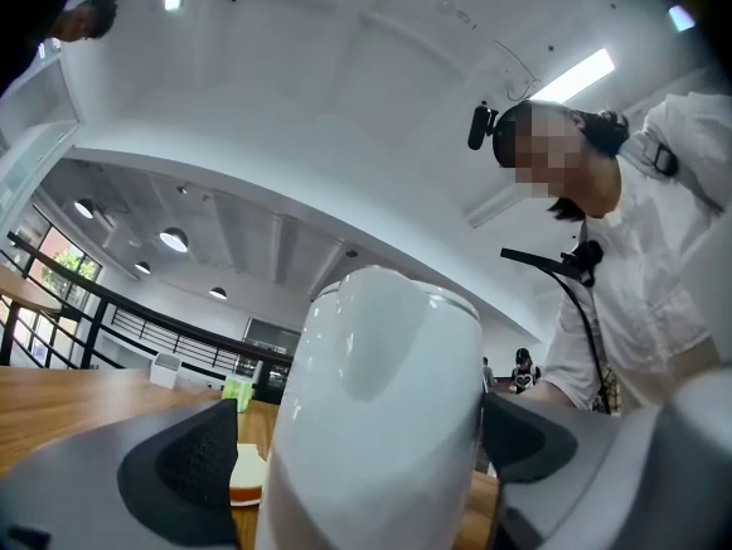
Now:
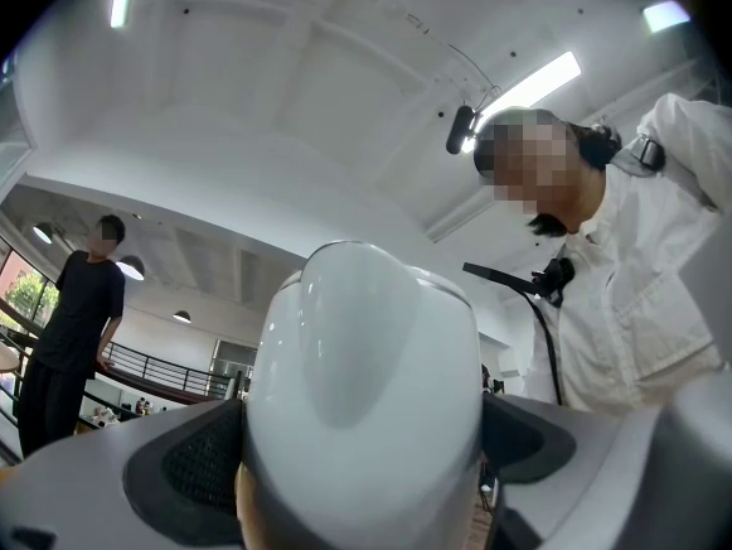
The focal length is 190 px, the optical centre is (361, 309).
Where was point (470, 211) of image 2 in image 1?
[510, 198]
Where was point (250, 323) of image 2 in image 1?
[283, 303]
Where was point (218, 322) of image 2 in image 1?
[252, 300]
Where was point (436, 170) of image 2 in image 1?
[478, 156]
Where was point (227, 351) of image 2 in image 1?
[258, 329]
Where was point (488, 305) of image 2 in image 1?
[523, 299]
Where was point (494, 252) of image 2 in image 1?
[531, 243]
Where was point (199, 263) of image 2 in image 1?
[237, 242]
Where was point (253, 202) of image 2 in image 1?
[308, 175]
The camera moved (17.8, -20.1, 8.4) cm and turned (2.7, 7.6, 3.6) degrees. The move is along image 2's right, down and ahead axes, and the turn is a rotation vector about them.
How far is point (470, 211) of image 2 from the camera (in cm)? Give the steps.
Same point in image 1: (510, 198)
Lens distortion: too large to triangulate
Depth by eye ≈ 224.7 cm
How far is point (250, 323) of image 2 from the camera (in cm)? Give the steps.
Same point in image 1: (283, 303)
Lens distortion: too large to triangulate
Depth by eye ≈ 640.4 cm
